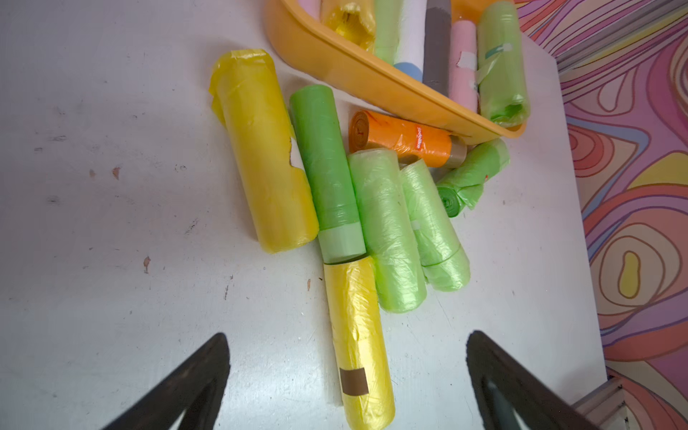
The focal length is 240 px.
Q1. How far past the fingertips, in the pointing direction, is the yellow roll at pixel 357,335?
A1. Close to 0.070 metres.

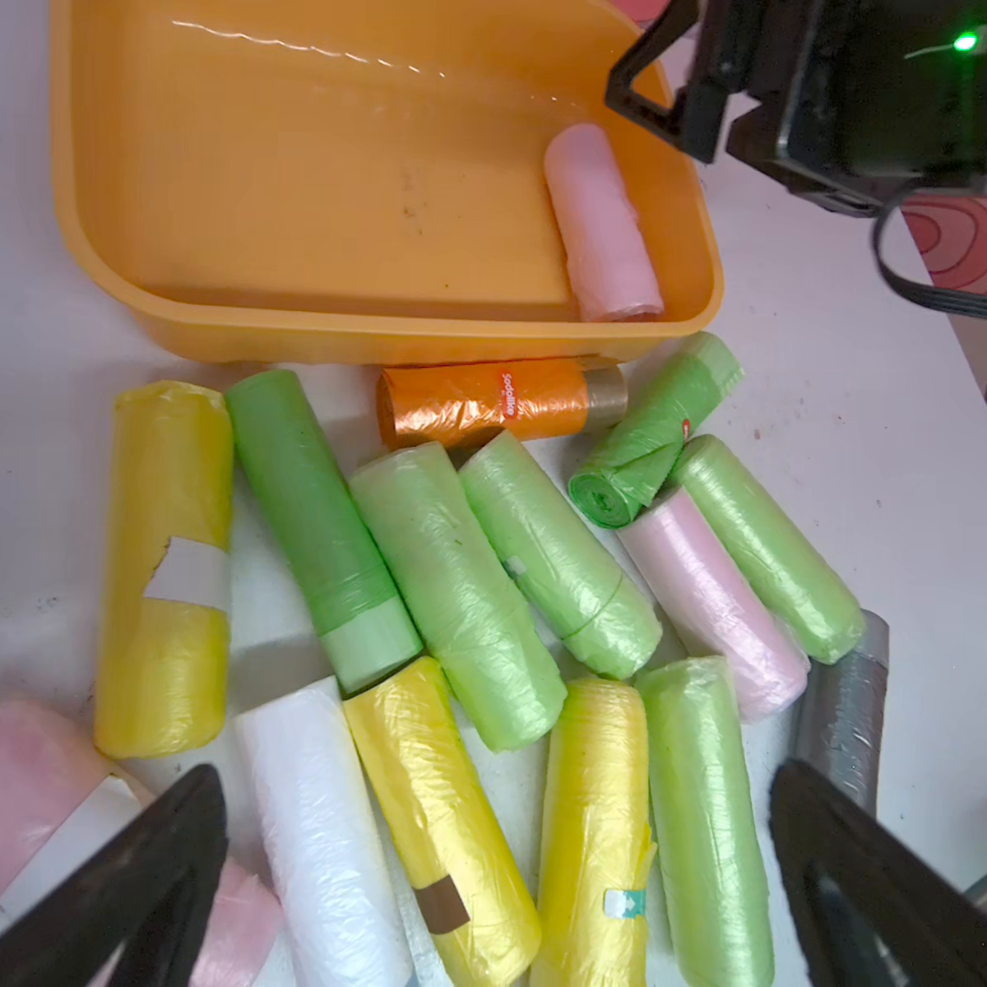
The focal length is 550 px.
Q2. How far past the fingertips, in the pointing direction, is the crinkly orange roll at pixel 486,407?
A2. Close to 0.225 metres.

